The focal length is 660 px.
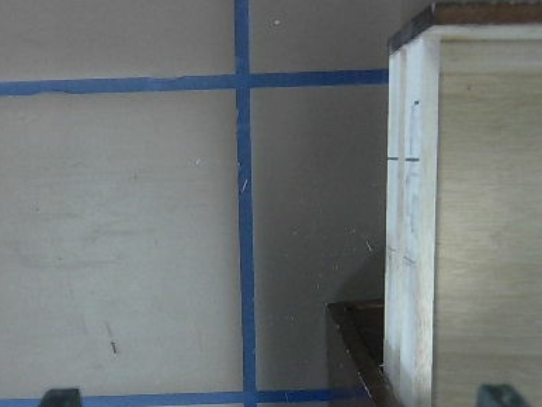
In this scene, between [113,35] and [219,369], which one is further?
[219,369]

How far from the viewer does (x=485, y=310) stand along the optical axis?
1.179 feet

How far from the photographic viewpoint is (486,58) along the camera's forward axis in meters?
0.346

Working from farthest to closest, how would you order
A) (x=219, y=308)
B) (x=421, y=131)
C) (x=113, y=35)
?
(x=219, y=308) > (x=113, y=35) > (x=421, y=131)

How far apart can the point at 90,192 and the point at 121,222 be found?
1.19 inches

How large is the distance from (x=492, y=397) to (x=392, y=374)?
23.4cm

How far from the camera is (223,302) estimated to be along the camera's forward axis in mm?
481

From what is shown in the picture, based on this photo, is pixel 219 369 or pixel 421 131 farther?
pixel 219 369

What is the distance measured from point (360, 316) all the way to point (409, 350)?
0.118 meters

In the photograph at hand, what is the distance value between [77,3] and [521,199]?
308 millimetres

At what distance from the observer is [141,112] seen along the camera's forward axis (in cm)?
45.7

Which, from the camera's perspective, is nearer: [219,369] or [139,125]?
[139,125]

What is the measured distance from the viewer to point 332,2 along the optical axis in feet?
1.490

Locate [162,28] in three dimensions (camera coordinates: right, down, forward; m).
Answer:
(-0.074, -0.119, 0.450)

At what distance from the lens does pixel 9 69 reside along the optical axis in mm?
447

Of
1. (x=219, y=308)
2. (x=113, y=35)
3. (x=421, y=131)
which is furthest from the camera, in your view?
(x=219, y=308)

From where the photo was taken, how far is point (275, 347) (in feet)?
1.604

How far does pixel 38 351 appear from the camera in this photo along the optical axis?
0.479 metres

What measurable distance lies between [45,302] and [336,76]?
0.266 metres

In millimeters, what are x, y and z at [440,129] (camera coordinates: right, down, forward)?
(89, -39, 354)

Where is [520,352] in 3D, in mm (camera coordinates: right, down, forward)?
(135, 82, 362)

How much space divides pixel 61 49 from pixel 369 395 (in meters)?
0.303

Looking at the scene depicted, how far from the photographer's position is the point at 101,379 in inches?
19.10
